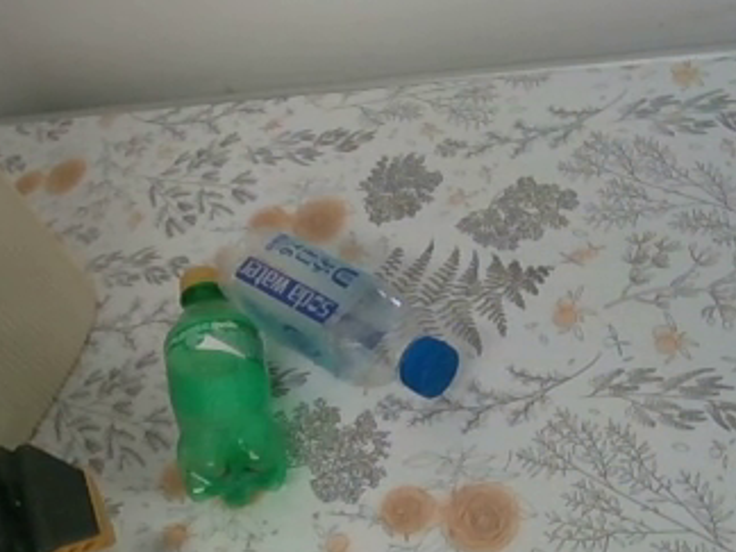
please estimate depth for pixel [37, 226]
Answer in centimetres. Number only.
58.4

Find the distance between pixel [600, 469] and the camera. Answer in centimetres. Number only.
46.4

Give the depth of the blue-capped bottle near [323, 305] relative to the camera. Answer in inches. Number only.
20.1

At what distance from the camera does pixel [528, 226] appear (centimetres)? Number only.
57.1

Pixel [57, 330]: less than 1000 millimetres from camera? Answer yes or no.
yes

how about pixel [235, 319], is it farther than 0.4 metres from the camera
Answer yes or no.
yes

